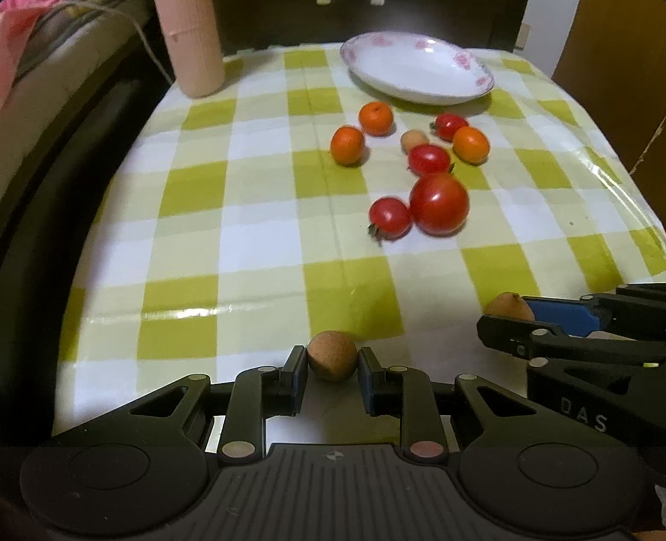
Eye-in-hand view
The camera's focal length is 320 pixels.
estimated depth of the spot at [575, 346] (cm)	9.2
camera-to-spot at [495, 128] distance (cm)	29.8
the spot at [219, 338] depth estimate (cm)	18.2
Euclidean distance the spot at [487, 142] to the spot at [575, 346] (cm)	22.0
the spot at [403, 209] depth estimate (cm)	21.0
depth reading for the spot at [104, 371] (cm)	16.3
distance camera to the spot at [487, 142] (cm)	25.1
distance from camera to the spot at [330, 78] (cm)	33.4
